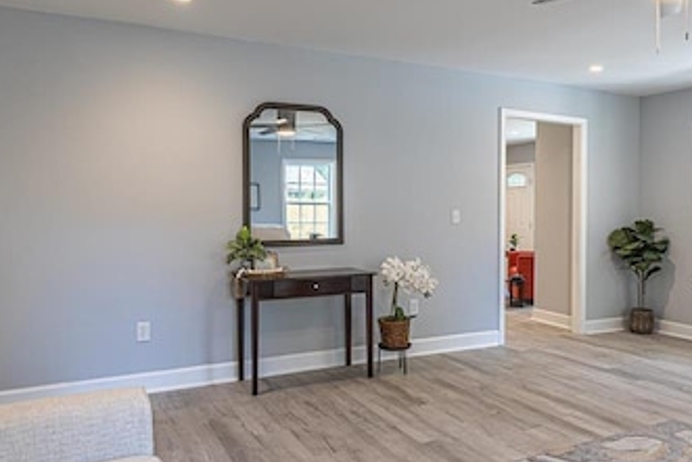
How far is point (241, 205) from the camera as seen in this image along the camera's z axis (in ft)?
14.8

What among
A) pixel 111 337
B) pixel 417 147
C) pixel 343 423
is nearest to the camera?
pixel 343 423

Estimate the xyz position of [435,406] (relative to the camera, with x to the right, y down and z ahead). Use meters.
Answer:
(0.57, 1.08, 3.69)

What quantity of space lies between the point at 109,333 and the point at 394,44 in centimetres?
273

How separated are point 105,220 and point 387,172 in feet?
6.62

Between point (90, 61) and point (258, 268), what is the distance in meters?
1.66

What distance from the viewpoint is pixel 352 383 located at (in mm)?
4275

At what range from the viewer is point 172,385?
14.2 feet

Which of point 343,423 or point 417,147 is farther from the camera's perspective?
point 417,147

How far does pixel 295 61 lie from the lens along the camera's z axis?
15.3 ft

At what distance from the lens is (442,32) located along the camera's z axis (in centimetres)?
408

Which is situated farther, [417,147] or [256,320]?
[417,147]

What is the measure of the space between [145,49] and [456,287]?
116 inches

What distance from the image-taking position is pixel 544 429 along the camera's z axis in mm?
3177

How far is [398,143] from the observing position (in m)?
4.94

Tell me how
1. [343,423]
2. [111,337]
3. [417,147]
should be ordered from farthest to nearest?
1. [417,147]
2. [111,337]
3. [343,423]

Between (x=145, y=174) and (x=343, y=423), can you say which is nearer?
(x=343, y=423)

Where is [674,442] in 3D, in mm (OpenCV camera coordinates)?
(1667, 1076, 2855)

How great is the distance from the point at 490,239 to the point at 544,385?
1.62 meters

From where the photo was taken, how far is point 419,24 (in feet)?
12.9

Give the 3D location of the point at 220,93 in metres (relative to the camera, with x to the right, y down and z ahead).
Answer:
(-0.83, -0.95, 4.46)

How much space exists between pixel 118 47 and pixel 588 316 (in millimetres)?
4599

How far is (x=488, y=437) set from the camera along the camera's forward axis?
3.11m
